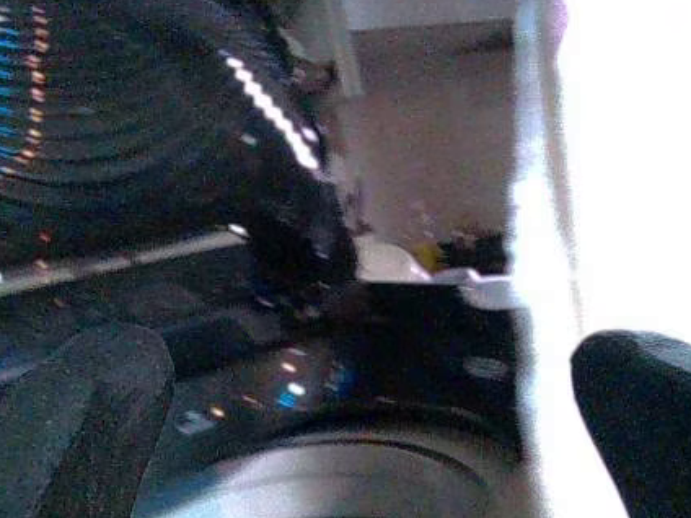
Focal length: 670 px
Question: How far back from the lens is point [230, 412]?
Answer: approx. 56.6 cm

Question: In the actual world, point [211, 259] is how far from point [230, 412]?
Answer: approx. 13.3 cm

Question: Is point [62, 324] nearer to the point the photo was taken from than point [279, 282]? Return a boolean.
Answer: true

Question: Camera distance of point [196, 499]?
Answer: approx. 59.8 cm

